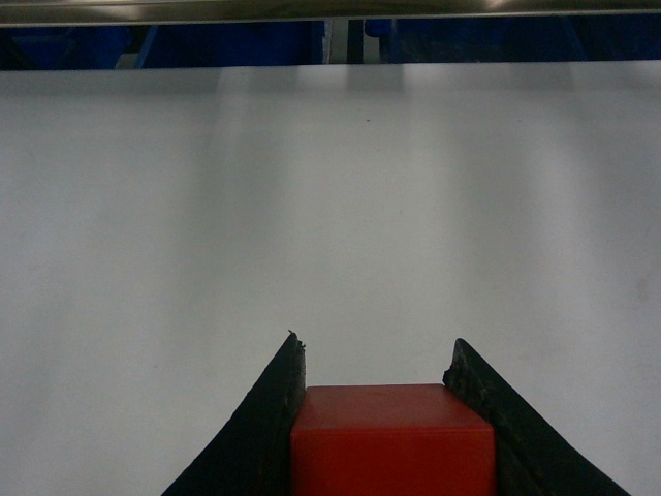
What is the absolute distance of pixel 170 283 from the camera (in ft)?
1.070

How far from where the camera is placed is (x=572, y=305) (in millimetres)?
310

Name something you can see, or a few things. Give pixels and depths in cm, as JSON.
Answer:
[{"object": "white table", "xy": [331, 207], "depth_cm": 35.2}]

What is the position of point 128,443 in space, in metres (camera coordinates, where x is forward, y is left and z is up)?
(0.279, 0.143, -0.123)

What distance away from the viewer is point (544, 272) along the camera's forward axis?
1.057 feet

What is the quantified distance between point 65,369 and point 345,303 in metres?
0.211

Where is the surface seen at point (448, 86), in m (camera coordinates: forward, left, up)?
(0.399, -0.103, 0.167)

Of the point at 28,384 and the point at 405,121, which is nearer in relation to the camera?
the point at 28,384

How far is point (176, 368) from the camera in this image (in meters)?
0.299

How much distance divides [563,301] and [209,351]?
0.265 meters

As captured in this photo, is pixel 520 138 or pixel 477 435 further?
pixel 520 138

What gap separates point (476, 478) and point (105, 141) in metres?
0.426

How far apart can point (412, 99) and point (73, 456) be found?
39.3cm

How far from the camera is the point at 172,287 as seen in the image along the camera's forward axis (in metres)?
0.325

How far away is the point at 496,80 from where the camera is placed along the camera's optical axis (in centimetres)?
40.0

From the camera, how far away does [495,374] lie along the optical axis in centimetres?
8.3

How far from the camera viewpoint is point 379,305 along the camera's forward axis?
31.8 centimetres

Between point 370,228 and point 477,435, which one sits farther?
point 370,228
